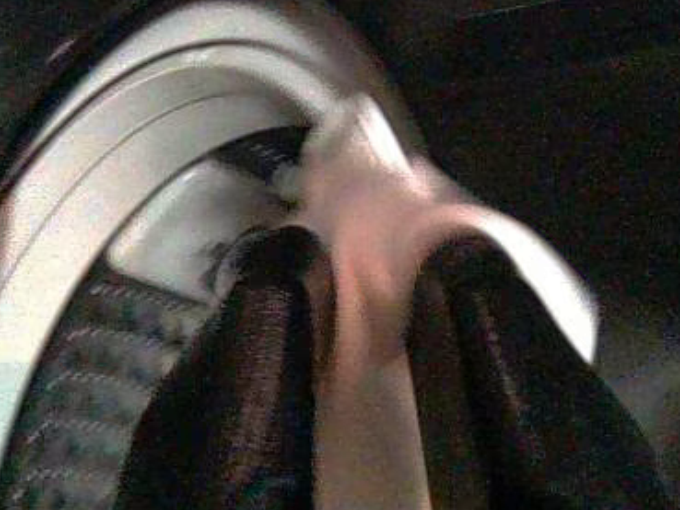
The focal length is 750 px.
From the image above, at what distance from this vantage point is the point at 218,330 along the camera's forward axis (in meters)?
0.076

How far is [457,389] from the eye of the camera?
0.248 ft

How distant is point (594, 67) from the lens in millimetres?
182

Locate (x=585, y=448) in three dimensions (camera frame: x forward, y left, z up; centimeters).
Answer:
(6.4, -2.0, -1.6)

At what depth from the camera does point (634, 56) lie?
0.174m

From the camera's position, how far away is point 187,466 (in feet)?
0.208

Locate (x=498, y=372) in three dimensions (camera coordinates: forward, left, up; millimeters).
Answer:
(70, -14, -11)

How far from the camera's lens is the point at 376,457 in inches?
3.75

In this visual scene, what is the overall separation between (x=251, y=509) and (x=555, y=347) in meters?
0.032

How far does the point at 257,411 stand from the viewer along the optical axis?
66 mm

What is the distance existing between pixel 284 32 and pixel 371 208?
211 mm

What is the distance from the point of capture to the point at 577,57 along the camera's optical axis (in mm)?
186

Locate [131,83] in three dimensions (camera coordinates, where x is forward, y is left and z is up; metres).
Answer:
(0.405, 0.116, 0.095)

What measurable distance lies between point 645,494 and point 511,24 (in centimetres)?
17.0

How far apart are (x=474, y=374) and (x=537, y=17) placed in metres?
0.153

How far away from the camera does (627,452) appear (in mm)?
64
